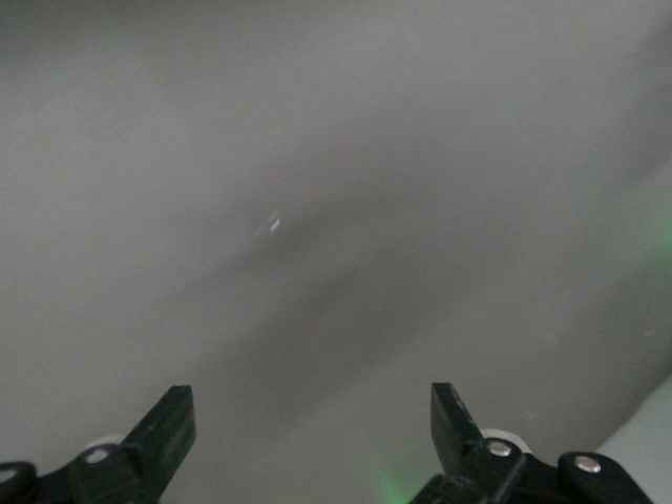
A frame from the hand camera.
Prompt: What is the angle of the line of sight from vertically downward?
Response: 26 degrees

